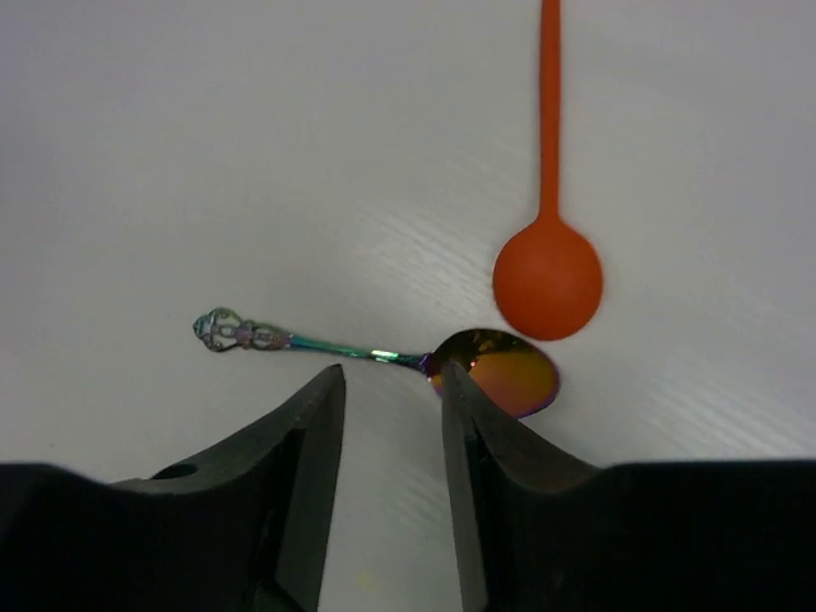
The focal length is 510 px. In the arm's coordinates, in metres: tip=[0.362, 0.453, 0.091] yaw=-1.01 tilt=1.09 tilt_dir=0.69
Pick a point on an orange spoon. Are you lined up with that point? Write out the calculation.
Orange spoon: pixel (548, 277)
Going straight down, the gripper lands at: (433, 384)
Error right in the picture: about 0.048 m
Error up in the picture: about 0.036 m
Picture right, in the arm's axes = (cos(yaw), sin(yaw)) = (cos(-1.01), sin(-1.01)) = (0.532, -0.847)
Picture up, in the arm's axes = (-sin(yaw), cos(yaw)) = (0.847, 0.532)
Move = error right * picture right + error up * picture up = 0.048 * (0.532, -0.847) + 0.036 * (0.847, 0.532) = (0.056, -0.022) m
Target = tip + move = (0.362, 0.453) + (0.056, -0.022) = (0.418, 0.431) m
Distance to move = sqrt(0.056^2 + (-0.022)^2) = 0.060 m
Lined up (within 0.02 m)? 0.060 >= 0.02, so no
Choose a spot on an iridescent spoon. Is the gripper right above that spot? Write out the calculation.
Iridescent spoon: pixel (511, 370)
Going straight down, the gripper lands at: (433, 384)
Error right in the picture: about 0.033 m
Error up in the picture: about 0.003 m
Picture right, in the arm's axes = (cos(yaw), sin(yaw)) = (cos(-1.01), sin(-1.01)) = (0.532, -0.847)
Picture up, in the arm's axes = (-sin(yaw), cos(yaw)) = (0.847, 0.532)
Move = error right * picture right + error up * picture up = 0.033 * (0.532, -0.847) + 0.003 * (0.847, 0.532) = (0.020, -0.026) m
Target = tip + move = (0.362, 0.453) + (0.020, -0.026) = (0.382, 0.427) m
Distance to move = sqrt(0.020^2 + (-0.026)^2) = 0.033 m
Lined up (within 0.02 m)? 0.033 >= 0.02, so no
